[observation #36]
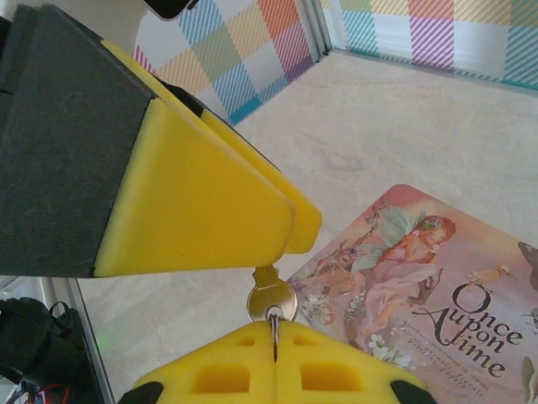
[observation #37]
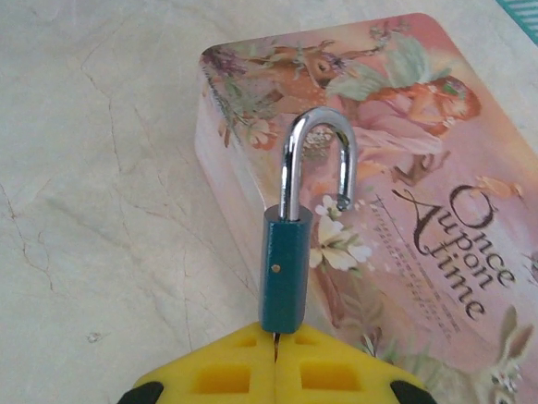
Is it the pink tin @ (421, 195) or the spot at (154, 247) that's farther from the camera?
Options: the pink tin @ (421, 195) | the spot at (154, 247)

the spot at (154, 247)

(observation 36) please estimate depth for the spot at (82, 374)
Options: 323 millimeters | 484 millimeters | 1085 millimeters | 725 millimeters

484 millimeters

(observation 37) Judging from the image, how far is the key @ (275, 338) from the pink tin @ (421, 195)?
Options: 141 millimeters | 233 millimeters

141 millimeters

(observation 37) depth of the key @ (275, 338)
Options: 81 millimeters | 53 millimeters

81 millimeters

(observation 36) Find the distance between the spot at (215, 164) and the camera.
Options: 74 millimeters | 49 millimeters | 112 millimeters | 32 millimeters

74 millimeters

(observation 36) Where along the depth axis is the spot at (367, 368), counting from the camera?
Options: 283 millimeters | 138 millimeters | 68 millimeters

68 millimeters

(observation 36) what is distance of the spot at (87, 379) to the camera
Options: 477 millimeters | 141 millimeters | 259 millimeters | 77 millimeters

477 millimeters

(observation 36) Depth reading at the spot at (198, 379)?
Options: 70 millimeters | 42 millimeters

70 millimeters

